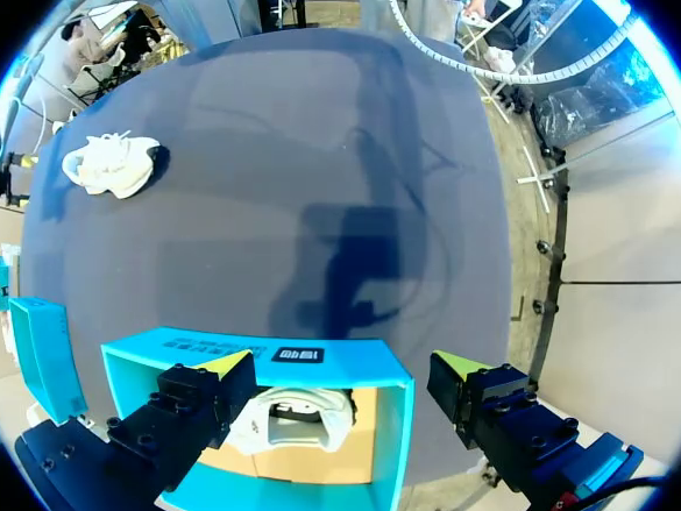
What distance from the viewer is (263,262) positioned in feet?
1.11

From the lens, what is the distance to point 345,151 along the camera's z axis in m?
0.35

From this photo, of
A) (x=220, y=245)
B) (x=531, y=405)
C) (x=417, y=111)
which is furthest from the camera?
(x=417, y=111)

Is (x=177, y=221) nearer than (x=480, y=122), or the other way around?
(x=177, y=221)

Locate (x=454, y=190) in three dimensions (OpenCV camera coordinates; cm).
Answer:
(18.3, -10.6, 35.7)

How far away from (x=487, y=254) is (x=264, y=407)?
0.39 m

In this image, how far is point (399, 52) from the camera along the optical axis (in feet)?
1.25

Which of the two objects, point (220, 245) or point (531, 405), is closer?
point (531, 405)

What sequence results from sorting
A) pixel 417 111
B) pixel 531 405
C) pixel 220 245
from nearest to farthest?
pixel 531 405 → pixel 220 245 → pixel 417 111

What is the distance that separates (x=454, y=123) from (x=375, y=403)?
0.49 meters

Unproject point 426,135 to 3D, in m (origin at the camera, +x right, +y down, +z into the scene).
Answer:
(0.144, -0.203, 0.363)

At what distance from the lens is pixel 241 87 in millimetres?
363

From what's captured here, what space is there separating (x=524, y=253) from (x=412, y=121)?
1270mm

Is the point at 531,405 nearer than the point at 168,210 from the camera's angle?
Yes

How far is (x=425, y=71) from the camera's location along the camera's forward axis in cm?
37.8

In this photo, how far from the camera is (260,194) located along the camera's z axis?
346 millimetres

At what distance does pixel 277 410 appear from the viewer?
0.901 ft

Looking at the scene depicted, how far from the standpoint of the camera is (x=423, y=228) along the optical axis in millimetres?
349

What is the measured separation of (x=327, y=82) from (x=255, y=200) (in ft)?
0.84

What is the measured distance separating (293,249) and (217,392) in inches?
11.04

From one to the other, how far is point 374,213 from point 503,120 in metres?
1.65

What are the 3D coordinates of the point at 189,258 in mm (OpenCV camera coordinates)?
(-237, 4, 335)

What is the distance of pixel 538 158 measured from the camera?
48.50 inches
